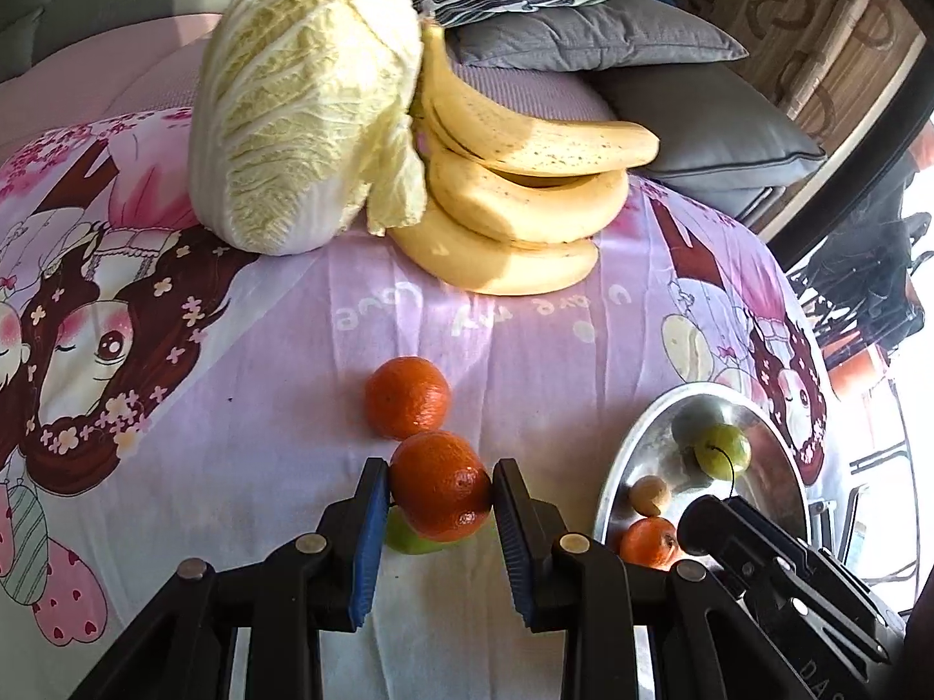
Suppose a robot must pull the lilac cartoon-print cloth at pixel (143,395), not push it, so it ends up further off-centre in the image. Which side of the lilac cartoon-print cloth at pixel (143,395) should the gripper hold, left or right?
left
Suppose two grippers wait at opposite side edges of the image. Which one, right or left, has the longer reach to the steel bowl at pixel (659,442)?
left
